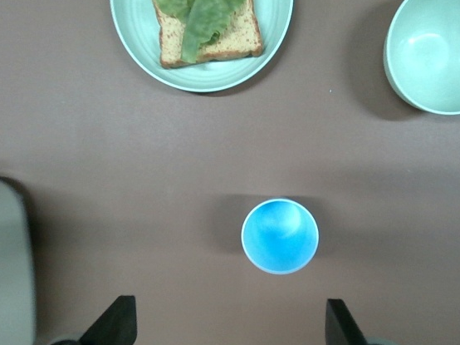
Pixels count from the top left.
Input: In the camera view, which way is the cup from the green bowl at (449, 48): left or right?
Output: left
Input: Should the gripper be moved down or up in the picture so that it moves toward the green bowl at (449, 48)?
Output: up
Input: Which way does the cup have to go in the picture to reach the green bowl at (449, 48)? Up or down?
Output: up
